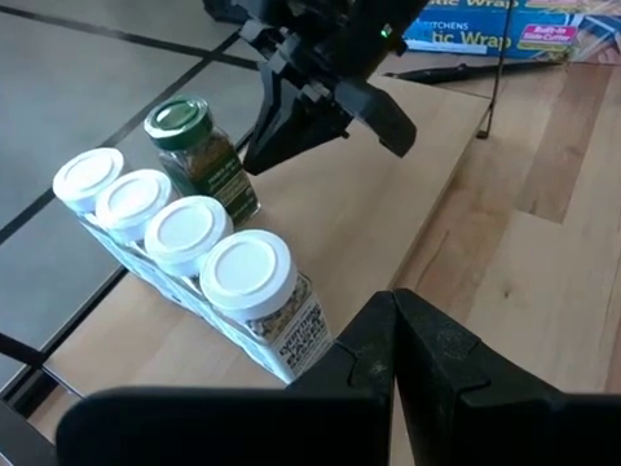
What's the range from the camera to the green lid at column 179, row 124? Reply in plain English.
Answer: Measured from the camera, the green lid at column 179, row 124 is 28cm away.
What's the range from the camera to the green-lidded spice jar at column 198, row 155? Reply in plain English.
Answer: Measured from the camera, the green-lidded spice jar at column 198, row 155 is 29cm away.
how wide the green lid at column 179, row 124 is? Reply in plain English.
Answer: The breadth of the green lid at column 179, row 124 is about 4cm.
